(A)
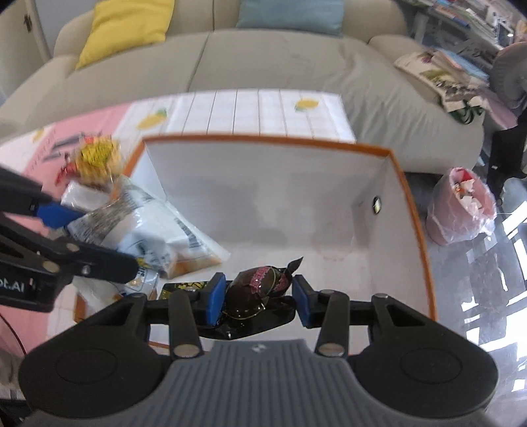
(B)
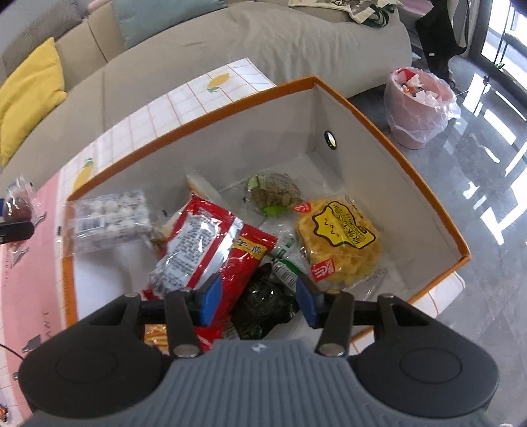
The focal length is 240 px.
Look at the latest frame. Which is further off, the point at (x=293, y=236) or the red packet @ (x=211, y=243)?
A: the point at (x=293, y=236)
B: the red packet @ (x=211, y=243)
A
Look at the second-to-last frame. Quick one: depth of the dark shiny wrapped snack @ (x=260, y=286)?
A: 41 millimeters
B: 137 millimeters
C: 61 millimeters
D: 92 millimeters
B
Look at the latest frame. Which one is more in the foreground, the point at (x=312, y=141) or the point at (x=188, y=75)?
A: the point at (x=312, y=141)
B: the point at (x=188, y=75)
A
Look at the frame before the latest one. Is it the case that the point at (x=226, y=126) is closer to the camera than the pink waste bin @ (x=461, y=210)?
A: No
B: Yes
B
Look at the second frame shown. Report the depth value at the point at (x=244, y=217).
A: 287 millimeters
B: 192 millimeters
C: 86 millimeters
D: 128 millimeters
A
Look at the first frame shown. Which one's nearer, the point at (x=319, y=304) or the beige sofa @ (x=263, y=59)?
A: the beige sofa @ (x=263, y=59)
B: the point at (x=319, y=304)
B
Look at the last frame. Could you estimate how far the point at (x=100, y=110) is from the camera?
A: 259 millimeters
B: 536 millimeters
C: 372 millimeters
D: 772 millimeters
B
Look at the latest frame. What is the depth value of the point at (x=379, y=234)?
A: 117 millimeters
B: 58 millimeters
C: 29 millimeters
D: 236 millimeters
D
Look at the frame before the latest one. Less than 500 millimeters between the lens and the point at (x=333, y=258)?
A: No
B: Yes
B
